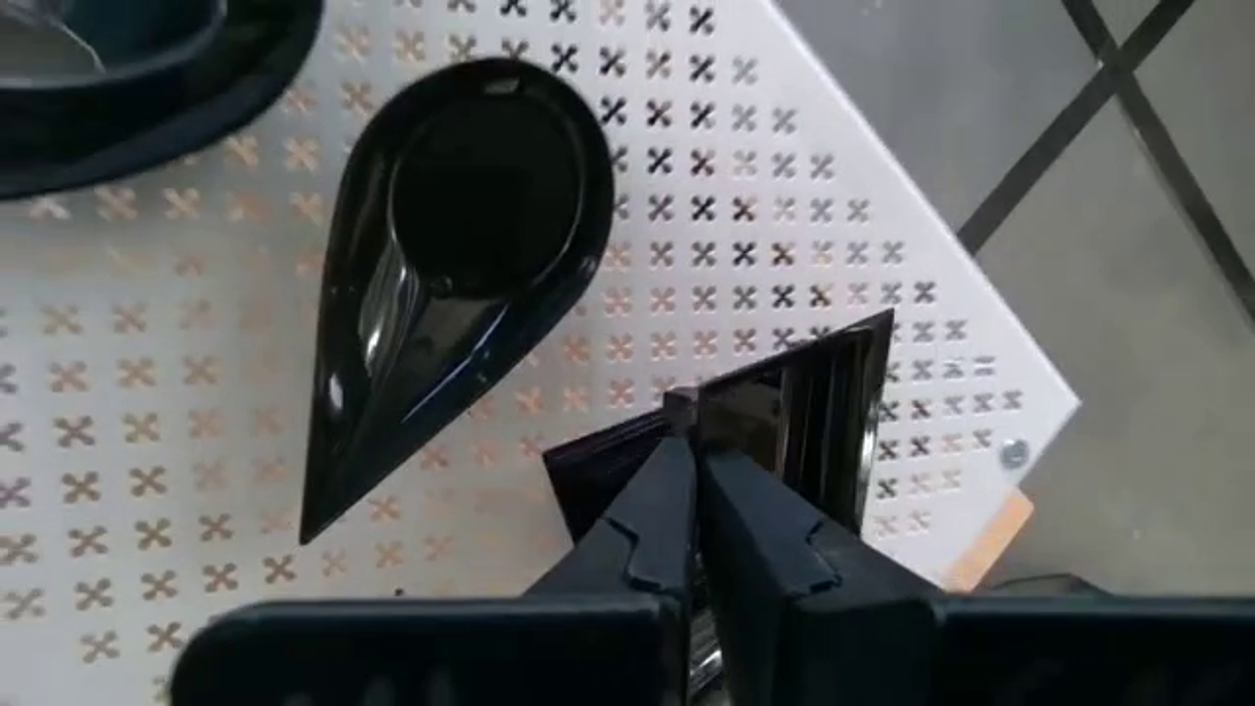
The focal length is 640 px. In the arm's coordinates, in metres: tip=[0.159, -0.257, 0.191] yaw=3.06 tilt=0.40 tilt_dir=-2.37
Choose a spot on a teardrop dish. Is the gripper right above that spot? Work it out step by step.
Teardrop dish: at (463, 265)
Going straight down, the gripper lands at: (625, 416)
Offset right in the image ≈ -0.039 m
Offset up in the image ≈ 0.036 m
Image right, in the arm's axes = (cos(yaw), sin(yaw)) = (cos(3.06), sin(3.06)) = (-0.997, 0.082)
Image up, in the arm's axes = (-sin(yaw), cos(yaw)) = (-0.082, -0.997)
Move = offset right × image right + offset up × image up = -0.039 × (-0.997, 0.082) + 0.036 × (-0.082, -0.997) = (0.036, -0.039) m
Target = tip + move = (0.159, -0.257) + (0.036, -0.039) = (0.195, -0.296) m
Length of the move = √(0.036² + (-0.039)²) = 0.053 m
Lined up (within 0.02 m)? 0.053 ≥ 0.02, so no
